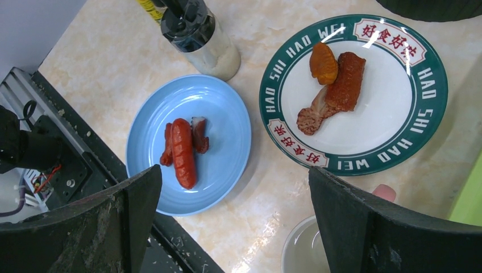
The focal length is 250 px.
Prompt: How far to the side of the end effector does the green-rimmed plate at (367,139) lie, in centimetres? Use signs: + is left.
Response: -15

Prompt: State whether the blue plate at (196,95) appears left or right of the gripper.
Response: left

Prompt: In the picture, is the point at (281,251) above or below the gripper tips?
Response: below

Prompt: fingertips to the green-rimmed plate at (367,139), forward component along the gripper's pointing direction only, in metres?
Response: 0.10

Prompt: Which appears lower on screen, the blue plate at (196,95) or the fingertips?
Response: the fingertips

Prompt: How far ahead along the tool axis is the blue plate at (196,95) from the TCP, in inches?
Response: 8

